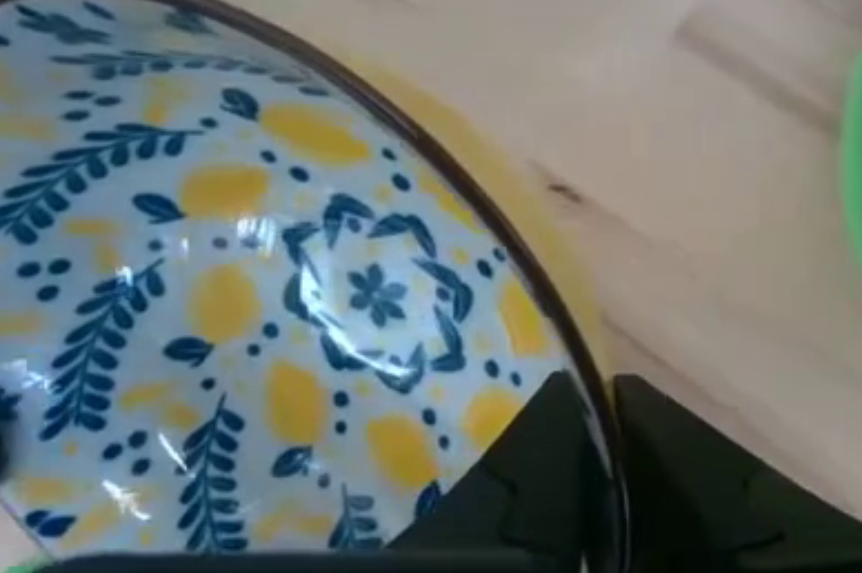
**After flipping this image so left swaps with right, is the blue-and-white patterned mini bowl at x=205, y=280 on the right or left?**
Right.

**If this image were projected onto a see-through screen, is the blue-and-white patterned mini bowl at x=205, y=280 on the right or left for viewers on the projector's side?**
Left.

